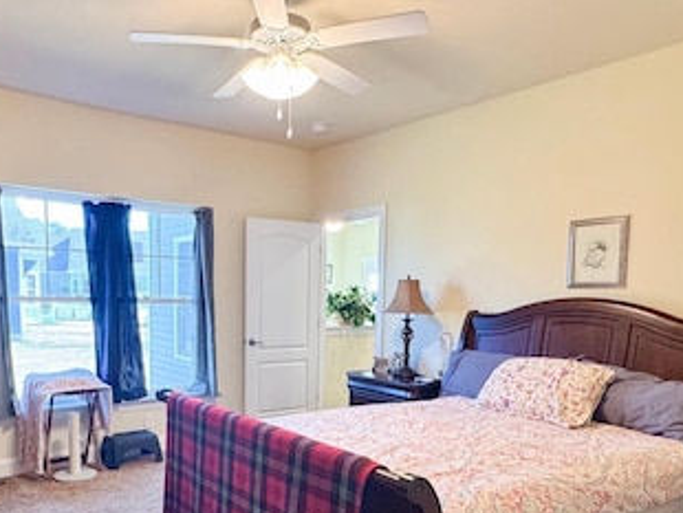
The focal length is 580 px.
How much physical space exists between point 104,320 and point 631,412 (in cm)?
361

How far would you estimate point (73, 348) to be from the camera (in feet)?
14.4

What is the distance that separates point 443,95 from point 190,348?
2830 millimetres

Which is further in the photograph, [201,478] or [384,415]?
[384,415]

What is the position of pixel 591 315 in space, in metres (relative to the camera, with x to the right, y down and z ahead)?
(1.46, 0.39, 3.61)

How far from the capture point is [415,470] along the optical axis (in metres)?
2.06

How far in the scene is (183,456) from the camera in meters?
2.50

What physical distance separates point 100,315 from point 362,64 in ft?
8.69

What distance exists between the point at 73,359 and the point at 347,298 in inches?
115

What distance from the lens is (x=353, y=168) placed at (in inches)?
210

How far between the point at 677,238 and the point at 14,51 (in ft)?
12.6

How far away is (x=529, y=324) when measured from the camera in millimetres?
3881

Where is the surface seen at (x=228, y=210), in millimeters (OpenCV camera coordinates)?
(-1009, -362, 5102)

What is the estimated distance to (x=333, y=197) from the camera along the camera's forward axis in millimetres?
5502

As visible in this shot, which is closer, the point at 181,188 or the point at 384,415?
the point at 384,415

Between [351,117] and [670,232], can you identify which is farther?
[351,117]

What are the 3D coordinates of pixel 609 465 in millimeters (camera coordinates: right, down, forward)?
(1029, 829, 2266)

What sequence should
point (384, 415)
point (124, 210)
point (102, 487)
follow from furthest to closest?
point (124, 210) → point (102, 487) → point (384, 415)

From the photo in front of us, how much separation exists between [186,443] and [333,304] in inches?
150

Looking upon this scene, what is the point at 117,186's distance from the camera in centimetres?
449

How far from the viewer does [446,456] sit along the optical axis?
7.47 feet

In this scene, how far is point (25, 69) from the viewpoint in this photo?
143 inches

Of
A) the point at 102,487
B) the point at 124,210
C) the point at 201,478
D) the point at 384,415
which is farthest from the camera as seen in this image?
the point at 124,210
